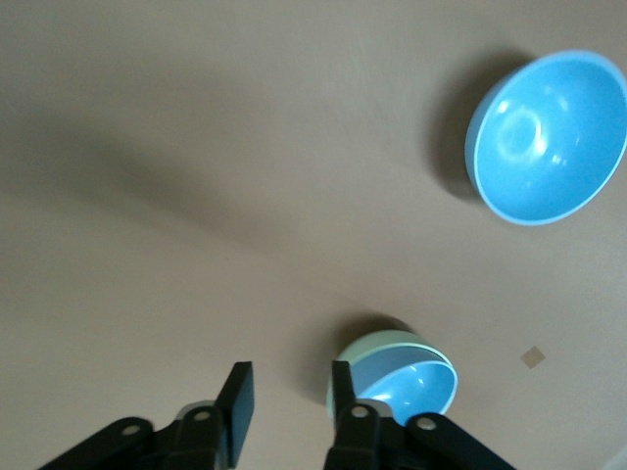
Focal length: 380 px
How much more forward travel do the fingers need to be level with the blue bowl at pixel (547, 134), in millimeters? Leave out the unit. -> 181
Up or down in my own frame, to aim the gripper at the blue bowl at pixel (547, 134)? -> up
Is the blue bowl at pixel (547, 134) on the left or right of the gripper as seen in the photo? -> right
